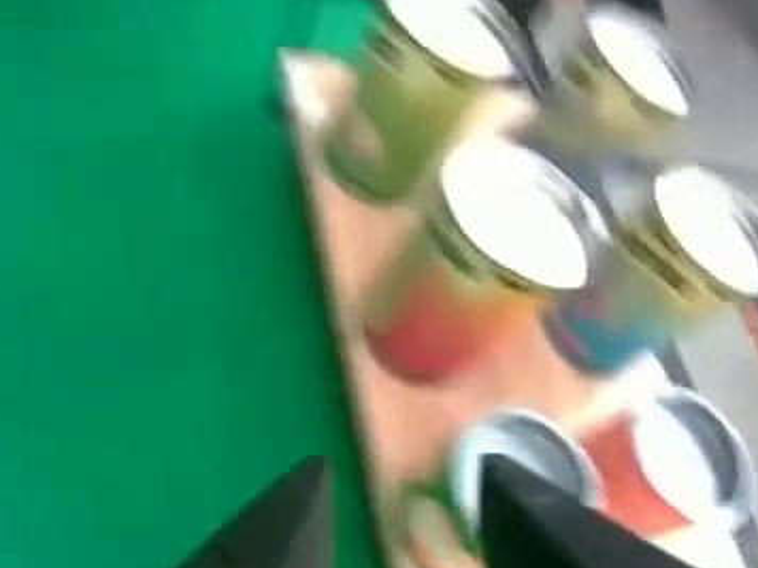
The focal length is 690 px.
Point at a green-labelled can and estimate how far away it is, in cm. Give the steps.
Location: (435, 58)
Edges: (358, 68), (466, 115)
Size in the image = √((466 − 358)² + (115 − 68)²) = 118 px
Real size ≈ 5.6 cm
Depth = focal length × real size ÷ size in the image = 690 × 5.6 ÷ 118 = 32.7 cm
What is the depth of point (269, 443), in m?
0.345
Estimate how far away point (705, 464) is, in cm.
31.3
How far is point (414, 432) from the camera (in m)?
0.328
